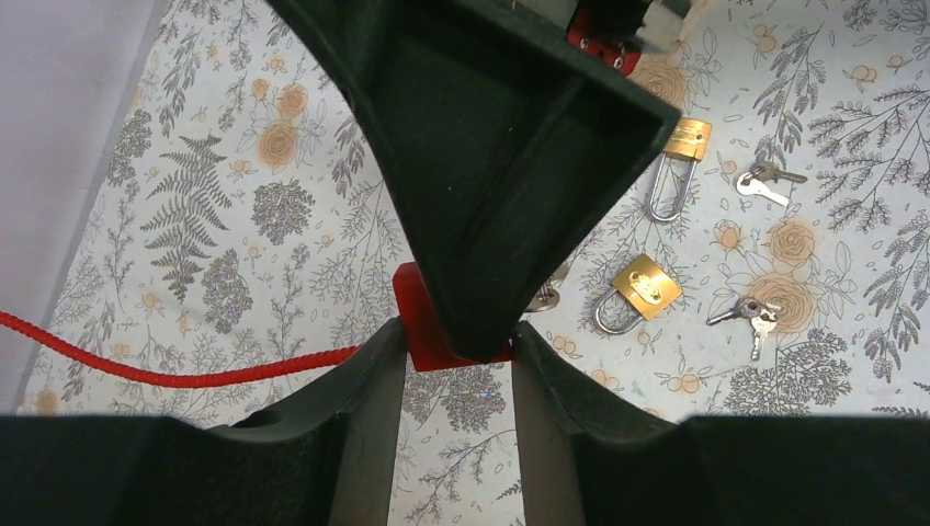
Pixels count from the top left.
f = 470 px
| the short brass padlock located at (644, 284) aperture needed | 37 mm |
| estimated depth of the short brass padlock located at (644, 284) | 322 mm |
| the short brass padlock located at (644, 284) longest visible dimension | 58 mm |
